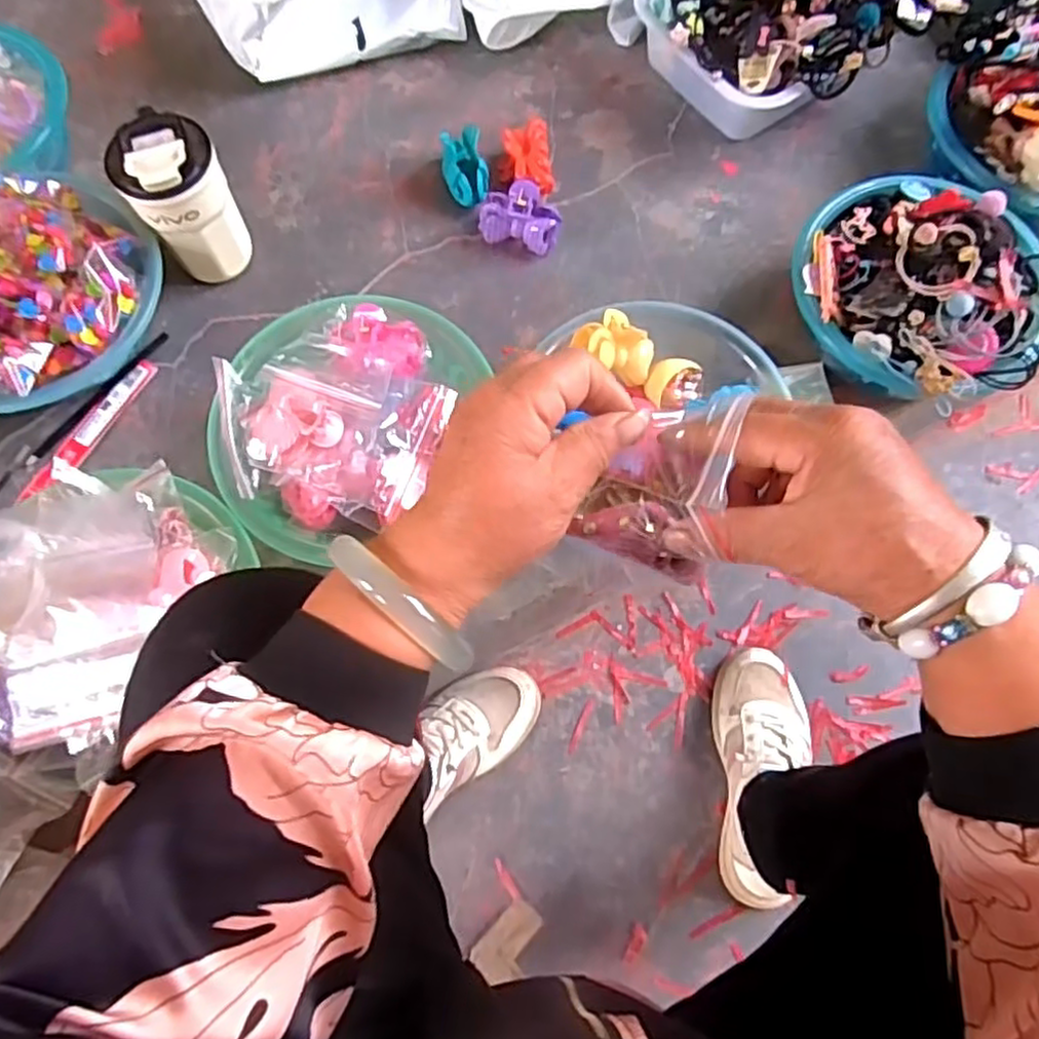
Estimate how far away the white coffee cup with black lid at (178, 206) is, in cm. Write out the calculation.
Opposite edges: (124, 122), (248, 267)
Real span ≈ 17.4 cm
Apparent span = √((248 - 124)² + (267 - 122)²) = 191 px
Focal length ≈ 710 px
Depth = focal length · real span / apparent span = 710 · 17.4 / 191 = 64.7 cm
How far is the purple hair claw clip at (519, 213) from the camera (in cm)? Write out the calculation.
Opposite edges: (477, 217), (561, 217)
Real span ≈ 8.4 cm
Apparent span = 561 - 477 = 84 px
Depth = focal length · real span / apparent span = 710 · 8.4 / 84 = 71.0 cm
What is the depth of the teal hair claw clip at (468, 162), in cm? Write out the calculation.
Opposite edges: (447, 132), (468, 209)
Real span ≈ 8.1 cm
Apparent span = √((468 - 447)² + (209 - 132)²) = 80 px
Depth = focal length · real span / apparent span = 710 · 8.1 / 80 = 71.9 cm
